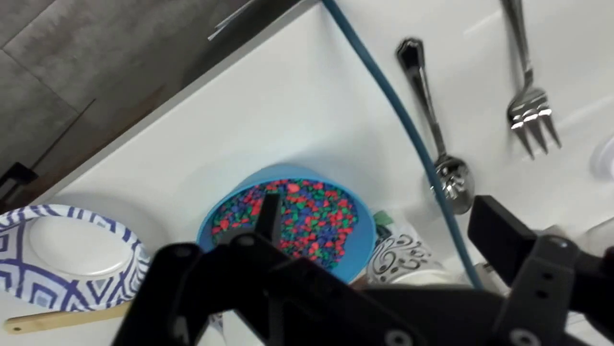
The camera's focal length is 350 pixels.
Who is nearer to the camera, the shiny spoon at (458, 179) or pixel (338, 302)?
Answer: pixel (338, 302)
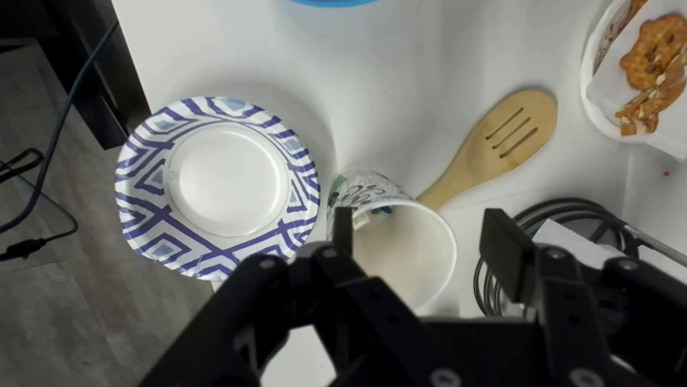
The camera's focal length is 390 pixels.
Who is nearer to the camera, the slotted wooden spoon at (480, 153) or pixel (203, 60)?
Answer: pixel (203, 60)
